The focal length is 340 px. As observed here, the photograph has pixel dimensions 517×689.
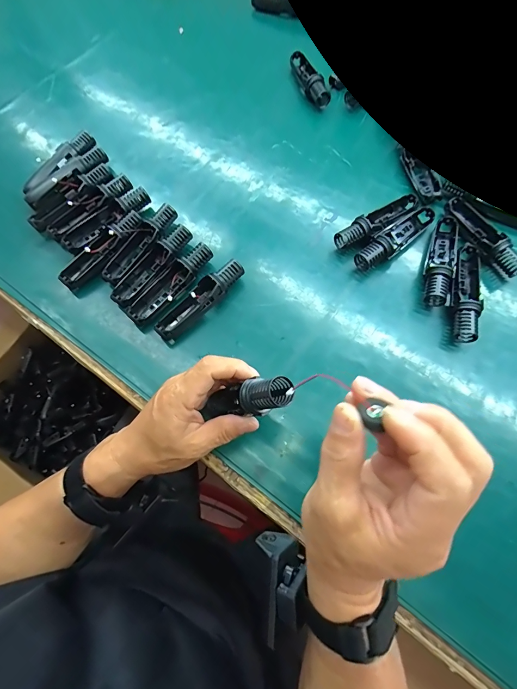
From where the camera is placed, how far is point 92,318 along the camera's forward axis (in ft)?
1.326

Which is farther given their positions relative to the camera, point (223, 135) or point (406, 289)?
point (223, 135)

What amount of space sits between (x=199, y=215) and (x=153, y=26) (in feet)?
1.428

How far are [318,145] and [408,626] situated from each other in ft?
1.895

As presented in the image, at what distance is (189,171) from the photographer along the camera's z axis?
484mm

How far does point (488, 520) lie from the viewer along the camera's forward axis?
1.039 feet

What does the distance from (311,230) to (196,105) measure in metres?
0.287

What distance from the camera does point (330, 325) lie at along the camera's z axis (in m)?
0.396

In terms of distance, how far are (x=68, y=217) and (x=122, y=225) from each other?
82 millimetres

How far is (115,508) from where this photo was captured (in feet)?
1.006

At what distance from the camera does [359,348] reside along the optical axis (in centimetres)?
38.7

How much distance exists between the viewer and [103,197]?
17.32 inches

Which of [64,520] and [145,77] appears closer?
[64,520]

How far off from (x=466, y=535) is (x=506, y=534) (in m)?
0.038

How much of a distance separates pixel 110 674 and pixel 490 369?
42.9 cm

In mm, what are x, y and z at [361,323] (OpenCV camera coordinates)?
(120, -24, 396)

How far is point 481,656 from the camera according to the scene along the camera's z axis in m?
0.283

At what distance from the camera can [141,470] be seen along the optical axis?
29.5cm

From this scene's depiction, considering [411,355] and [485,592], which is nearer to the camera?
[485,592]

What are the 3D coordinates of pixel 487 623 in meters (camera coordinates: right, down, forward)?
(0.194, 0.236, 0.289)

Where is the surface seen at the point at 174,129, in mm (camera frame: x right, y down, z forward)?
(-127, -326, 516)

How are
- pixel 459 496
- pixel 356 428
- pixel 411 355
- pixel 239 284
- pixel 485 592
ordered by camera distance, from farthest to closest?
pixel 239 284 > pixel 411 355 > pixel 485 592 > pixel 356 428 > pixel 459 496

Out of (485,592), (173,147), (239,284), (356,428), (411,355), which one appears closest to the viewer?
(356,428)
